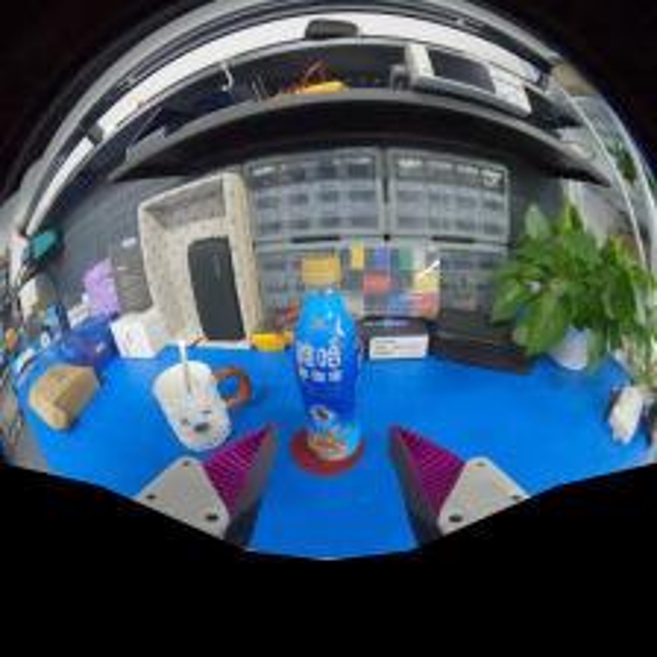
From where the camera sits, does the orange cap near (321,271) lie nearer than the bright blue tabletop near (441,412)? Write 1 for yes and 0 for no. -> 1
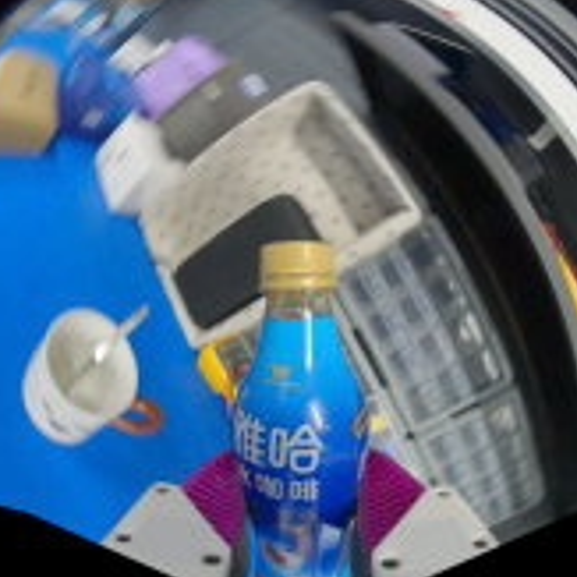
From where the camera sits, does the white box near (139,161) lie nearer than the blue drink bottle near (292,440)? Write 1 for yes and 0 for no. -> 0
